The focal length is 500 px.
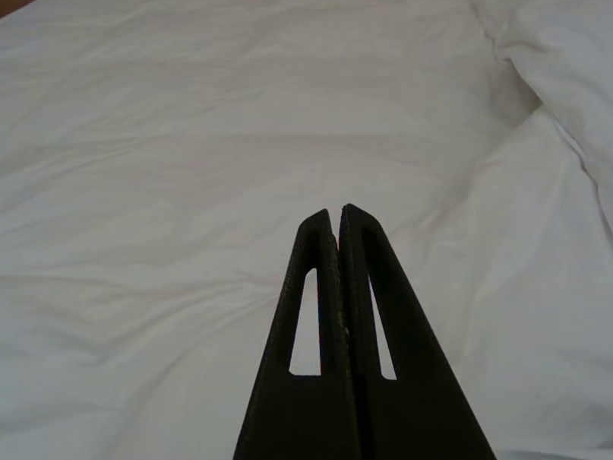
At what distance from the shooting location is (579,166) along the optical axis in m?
0.511

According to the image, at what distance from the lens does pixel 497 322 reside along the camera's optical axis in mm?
406

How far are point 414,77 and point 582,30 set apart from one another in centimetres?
23.7

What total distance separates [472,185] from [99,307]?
14.36 inches

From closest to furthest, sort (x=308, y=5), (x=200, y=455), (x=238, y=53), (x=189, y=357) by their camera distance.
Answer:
(x=200, y=455) < (x=189, y=357) < (x=238, y=53) < (x=308, y=5)

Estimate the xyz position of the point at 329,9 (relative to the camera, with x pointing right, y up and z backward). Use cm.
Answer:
(4.1, 42.3, -96.5)

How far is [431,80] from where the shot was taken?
78.0 centimetres

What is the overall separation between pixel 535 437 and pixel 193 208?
397 millimetres

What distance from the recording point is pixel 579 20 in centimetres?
64.0

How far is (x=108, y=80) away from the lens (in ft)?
2.577

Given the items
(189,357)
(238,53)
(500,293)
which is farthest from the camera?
(238,53)

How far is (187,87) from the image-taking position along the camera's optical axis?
0.767 meters

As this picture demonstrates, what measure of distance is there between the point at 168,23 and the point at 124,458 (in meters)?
0.822

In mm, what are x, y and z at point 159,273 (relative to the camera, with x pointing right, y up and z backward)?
(-148, -43, -490)

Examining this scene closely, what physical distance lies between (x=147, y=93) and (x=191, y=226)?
318mm

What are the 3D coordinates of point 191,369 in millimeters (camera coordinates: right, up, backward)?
(-87, -104, -365)

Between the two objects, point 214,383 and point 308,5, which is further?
point 308,5

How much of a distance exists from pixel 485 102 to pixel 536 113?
0.161 meters

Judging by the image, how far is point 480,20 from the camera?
0.916 m

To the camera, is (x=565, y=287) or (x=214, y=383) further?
(x=565, y=287)

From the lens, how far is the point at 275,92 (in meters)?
0.753

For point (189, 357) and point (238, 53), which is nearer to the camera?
point (189, 357)

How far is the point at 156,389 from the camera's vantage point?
36.2 centimetres
